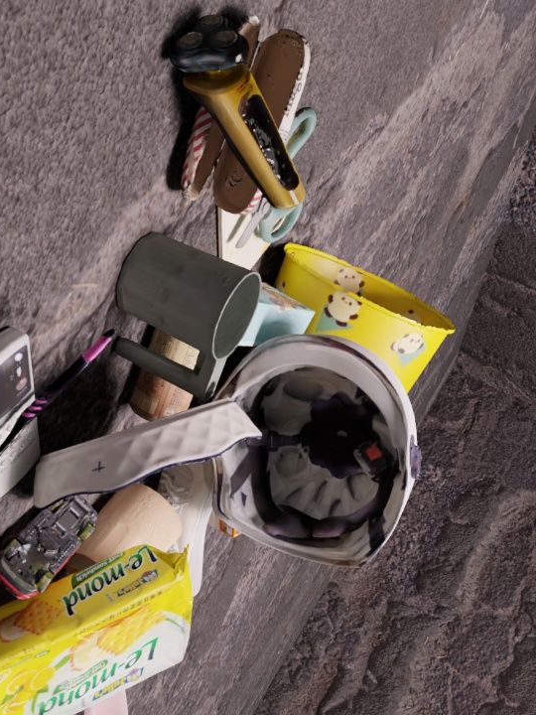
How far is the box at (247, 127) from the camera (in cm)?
78.7
